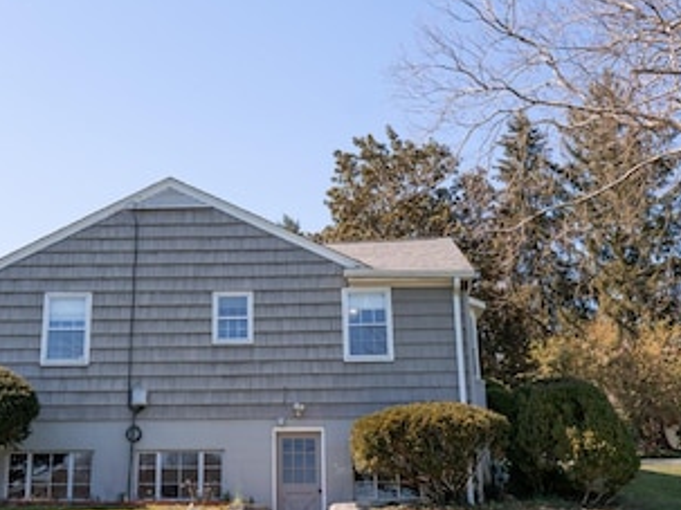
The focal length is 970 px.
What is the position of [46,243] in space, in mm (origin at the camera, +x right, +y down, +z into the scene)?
(-5243, -196, 16845)

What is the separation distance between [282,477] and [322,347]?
7.41 ft

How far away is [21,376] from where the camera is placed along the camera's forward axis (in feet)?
52.8

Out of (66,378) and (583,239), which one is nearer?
(583,239)

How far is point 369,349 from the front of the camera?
54.9 feet

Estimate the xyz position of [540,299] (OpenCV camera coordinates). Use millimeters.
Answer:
(7617, 1687, 37942)

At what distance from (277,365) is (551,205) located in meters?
9.47

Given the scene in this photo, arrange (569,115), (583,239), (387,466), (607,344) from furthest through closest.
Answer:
(607,344), (387,466), (583,239), (569,115)

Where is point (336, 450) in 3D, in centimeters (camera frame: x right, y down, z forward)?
(-10, 323, 1629)

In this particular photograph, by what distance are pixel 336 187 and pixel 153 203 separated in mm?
18861

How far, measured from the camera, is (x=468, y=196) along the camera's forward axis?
27.8ft

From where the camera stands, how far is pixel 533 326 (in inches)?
1398

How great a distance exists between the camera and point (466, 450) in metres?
14.5

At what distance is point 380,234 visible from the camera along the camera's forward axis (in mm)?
33822

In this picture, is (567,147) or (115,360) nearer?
(567,147)

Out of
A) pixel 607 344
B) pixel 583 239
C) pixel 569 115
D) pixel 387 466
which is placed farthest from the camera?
pixel 607 344

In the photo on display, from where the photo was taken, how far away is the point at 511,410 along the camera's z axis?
16.7 m

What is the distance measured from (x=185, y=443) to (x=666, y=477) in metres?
11.3

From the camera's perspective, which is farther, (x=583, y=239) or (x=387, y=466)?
(x=387, y=466)

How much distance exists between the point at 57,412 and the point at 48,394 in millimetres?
342

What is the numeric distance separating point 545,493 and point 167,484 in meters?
6.22

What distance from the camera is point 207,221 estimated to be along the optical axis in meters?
17.1

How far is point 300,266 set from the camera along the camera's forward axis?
55.8 feet
